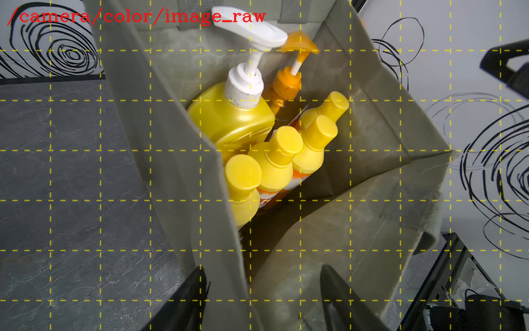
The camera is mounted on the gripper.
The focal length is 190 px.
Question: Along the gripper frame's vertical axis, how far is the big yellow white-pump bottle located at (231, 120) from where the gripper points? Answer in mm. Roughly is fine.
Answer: up: 43 mm

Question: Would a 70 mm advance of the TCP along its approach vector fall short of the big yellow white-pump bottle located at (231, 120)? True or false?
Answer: true

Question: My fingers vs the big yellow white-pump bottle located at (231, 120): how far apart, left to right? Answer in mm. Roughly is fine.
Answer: left: 31 mm

